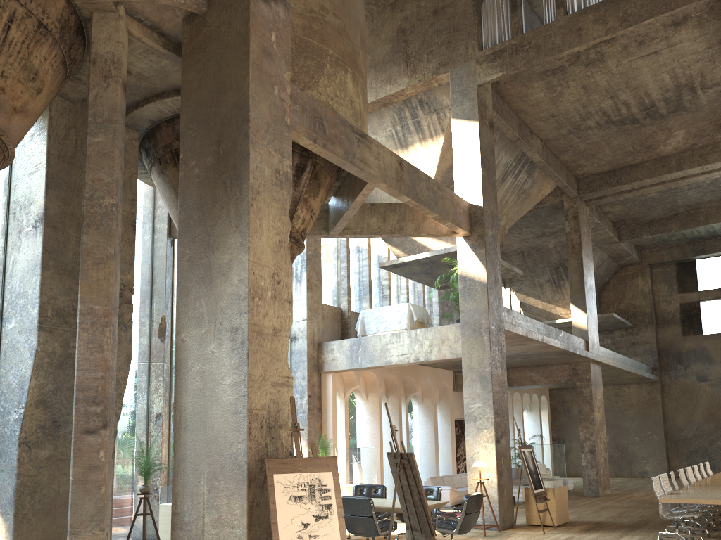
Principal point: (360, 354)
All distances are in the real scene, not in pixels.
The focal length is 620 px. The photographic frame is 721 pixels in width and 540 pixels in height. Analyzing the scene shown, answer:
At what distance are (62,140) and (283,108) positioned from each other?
3.60 meters

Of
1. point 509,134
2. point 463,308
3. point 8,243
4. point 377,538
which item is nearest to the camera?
point 8,243

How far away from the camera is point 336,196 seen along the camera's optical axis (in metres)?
11.6

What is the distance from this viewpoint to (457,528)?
880cm

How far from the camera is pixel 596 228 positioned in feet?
70.0

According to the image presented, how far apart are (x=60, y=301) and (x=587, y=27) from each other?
1018cm

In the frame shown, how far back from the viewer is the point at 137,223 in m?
45.2

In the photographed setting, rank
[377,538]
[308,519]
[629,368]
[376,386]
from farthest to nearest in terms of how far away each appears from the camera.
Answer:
[629,368], [376,386], [377,538], [308,519]

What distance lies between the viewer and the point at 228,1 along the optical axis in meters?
6.53

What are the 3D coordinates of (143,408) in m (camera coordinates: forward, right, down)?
(37.24, -13.03, 3.29)

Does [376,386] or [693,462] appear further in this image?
[693,462]

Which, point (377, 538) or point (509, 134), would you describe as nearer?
point (377, 538)

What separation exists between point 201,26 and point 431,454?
13.8 metres

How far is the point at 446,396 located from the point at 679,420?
11.5 metres

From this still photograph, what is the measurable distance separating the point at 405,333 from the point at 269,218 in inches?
294

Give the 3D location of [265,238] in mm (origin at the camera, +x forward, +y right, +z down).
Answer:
(6140, -947, -1141)

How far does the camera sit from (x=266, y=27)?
6.48 m

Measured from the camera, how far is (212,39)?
662 centimetres

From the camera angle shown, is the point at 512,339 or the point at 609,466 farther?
the point at 609,466

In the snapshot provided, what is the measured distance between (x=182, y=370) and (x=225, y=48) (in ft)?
11.2

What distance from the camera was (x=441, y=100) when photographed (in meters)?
13.7

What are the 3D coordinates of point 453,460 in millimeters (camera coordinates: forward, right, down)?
(19145, 2886, 3304)

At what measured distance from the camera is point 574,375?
1802cm
